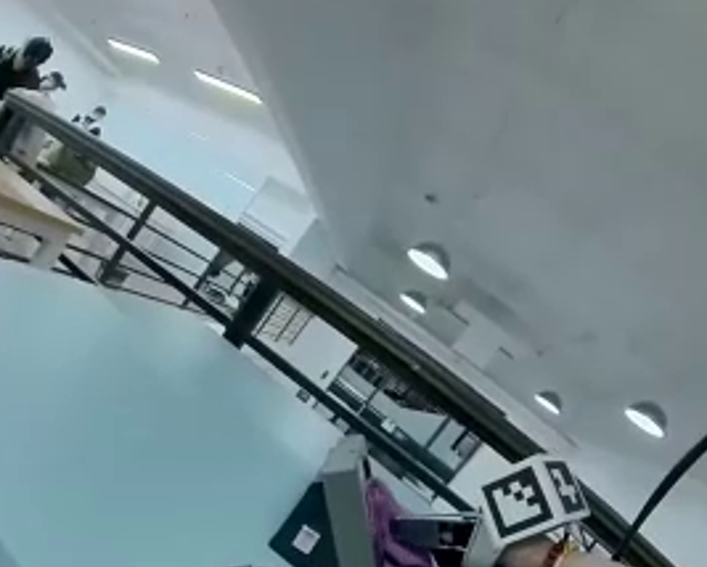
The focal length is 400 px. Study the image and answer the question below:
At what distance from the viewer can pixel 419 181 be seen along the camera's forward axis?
4.673 metres

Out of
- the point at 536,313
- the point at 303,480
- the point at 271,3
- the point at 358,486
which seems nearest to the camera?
the point at 358,486

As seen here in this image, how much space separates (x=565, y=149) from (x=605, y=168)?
0.350 meters

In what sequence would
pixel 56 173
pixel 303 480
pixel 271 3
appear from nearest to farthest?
pixel 303 480 < pixel 56 173 < pixel 271 3

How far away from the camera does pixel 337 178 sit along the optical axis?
16.102ft

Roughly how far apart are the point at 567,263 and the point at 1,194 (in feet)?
15.770

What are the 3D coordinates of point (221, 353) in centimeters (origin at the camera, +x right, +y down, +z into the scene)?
(-27.2, 14.2, 78.8)

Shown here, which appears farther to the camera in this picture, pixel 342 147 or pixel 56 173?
pixel 342 147

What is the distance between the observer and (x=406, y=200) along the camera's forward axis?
512.4 cm

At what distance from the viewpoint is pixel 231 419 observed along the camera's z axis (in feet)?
1.611

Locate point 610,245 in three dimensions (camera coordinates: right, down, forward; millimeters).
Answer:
(2478, -433, 3766)

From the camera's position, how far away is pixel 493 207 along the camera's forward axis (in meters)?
4.386

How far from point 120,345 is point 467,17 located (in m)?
3.261

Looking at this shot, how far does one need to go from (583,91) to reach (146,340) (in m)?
3.344

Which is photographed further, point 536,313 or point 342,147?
point 536,313

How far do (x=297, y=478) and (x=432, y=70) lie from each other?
11.730 feet

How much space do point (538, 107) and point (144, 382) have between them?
3.549 m

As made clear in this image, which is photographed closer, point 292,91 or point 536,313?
point 292,91

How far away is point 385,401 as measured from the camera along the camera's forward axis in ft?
24.782

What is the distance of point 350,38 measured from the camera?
3.131 meters

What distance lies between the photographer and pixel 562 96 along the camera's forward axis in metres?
2.915

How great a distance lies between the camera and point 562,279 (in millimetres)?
4617

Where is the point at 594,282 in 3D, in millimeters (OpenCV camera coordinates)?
(2646, -86, 4305)
